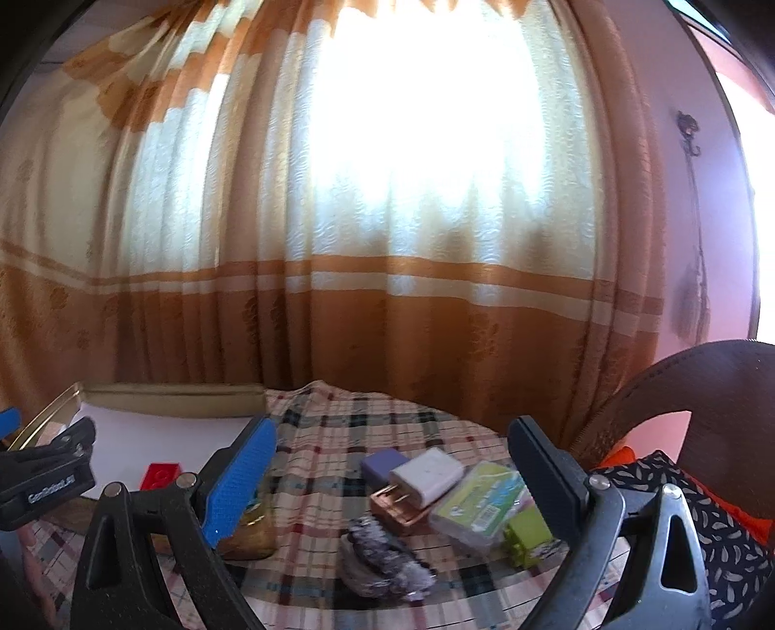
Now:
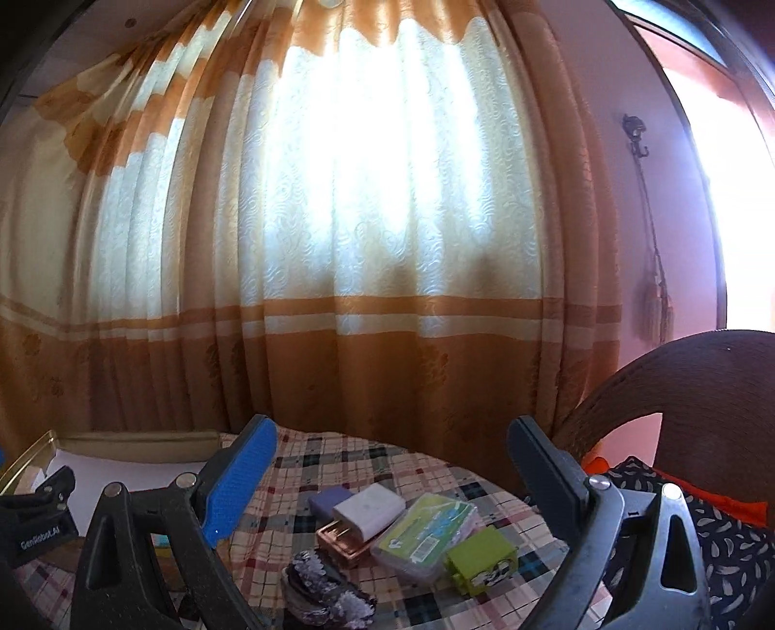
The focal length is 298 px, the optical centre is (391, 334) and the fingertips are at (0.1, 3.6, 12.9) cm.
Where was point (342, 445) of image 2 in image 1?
[390, 407]
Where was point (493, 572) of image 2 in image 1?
[550, 544]
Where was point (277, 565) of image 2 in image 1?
[326, 531]
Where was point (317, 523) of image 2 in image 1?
[367, 487]
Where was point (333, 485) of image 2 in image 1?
[383, 448]
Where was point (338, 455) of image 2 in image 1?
[386, 417]
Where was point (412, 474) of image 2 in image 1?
[463, 441]
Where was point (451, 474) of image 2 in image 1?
[502, 444]
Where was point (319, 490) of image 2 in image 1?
[369, 452]
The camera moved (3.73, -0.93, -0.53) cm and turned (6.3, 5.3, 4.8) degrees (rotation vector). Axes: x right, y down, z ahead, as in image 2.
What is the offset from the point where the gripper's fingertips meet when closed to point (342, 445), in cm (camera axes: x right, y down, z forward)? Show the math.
Same point in image 1: (390, 407)
Lens distortion: too large to triangulate
Depth ≈ 36.1 cm
Right of the camera ≈ -6.2 cm
Down from the camera ≈ 14.3 cm
Offset = (right, down, depth) - fingertips = (-6.2, 14.3, 36.1) - (0.1, 3.6, 12.9) = (-6.3, 10.7, 23.2) cm
If I closed now, would that point be between the fingertips? no
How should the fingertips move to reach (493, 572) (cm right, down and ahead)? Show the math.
Same point in image 1: (550, 544)
Lens distortion: too large to triangulate
Depth ≈ 13.6 cm
Right of the camera ≈ 6.5 cm
Down from the camera ≈ 15.2 cm
Offset = (right, down, depth) - fingertips = (6.5, 15.2, 13.6) - (0.1, 3.6, 12.9) = (6.4, 11.6, 0.7) cm
If I closed now, would that point be between the fingertips? no
